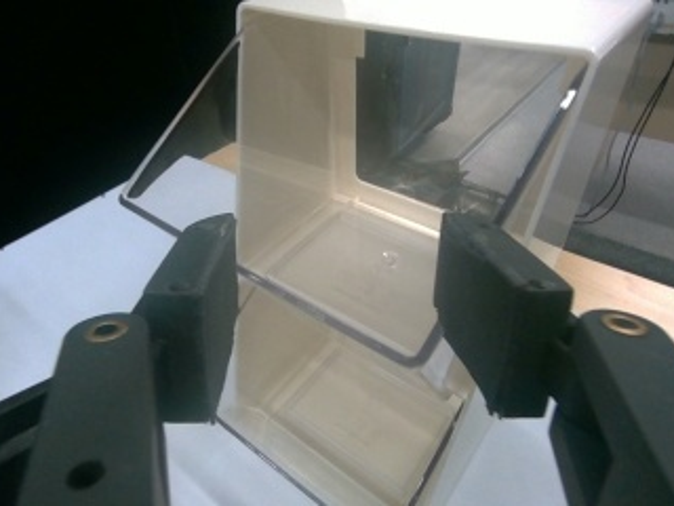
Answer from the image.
Need the closer of the spot at (637, 232) and the spot at (527, 460) to the camera.
The spot at (527, 460).
Give an estimate of the distance between the spot at (527, 460) and the spot at (319, 209). Give it in inches.
8.1 inches.
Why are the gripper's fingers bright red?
The gripper's fingers are not red; they are dark grey or black.
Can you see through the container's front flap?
Yes, it's transparent.
depth check: the spot at (249, 218) beyond the box at (386, 190)? (Y/N)
N.
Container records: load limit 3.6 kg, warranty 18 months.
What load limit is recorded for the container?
The container's recorded load limit is 3.6 kg.
So how far is the box at (386, 190) from the spot at (502, 483)? Give it in inches.
7.5 inches.
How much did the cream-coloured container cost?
Can't tell from the photo.
